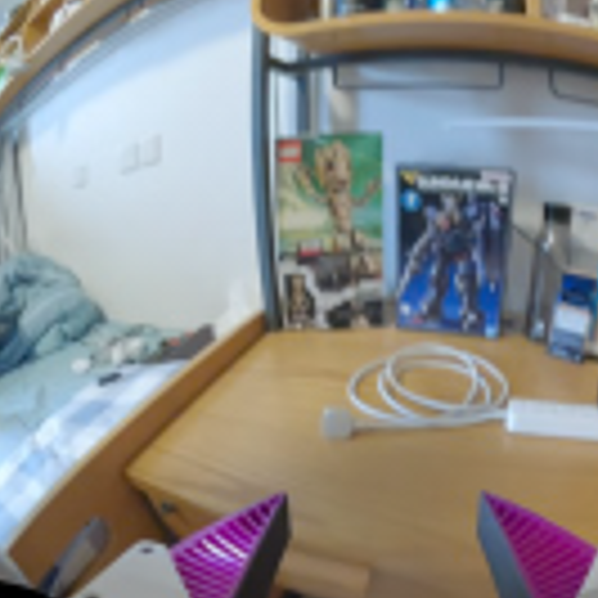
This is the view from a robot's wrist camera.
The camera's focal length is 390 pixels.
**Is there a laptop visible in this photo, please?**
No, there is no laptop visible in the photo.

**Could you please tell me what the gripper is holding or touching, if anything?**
The gripper is open and does not appear to be holding or touching anything.

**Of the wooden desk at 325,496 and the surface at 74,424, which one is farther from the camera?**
the surface at 74,424

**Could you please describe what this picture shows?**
A wooden desk holds a coiled white cable attached to a white power strip, with a green LEGO box and a dark blue robot model box standing at the back, a bed with rumpled bedding to the left, and two magenta-and-grey gripper fingers in the foreground.

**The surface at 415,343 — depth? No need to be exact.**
approx. 65 cm

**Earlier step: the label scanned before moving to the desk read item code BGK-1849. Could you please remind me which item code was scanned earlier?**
The item code scanned earlier was BGK-1849.

